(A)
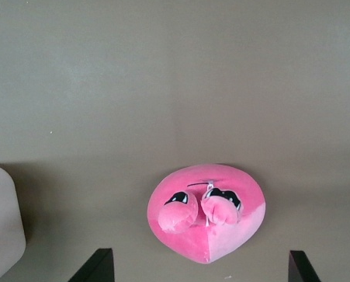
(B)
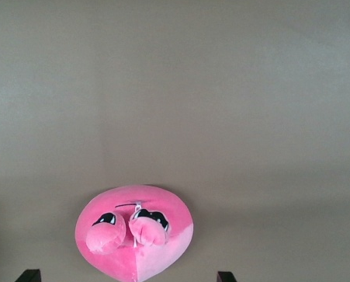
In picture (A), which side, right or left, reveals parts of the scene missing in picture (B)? left
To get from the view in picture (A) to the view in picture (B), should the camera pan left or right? right
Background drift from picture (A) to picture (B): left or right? left
